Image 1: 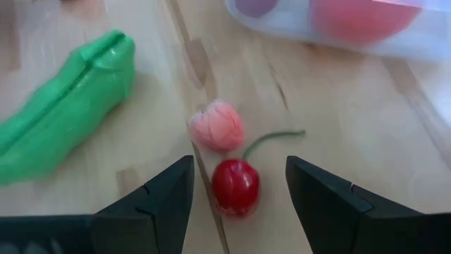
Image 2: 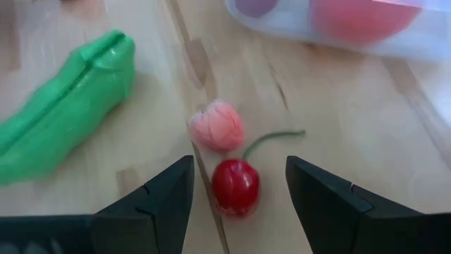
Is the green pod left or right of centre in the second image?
Left

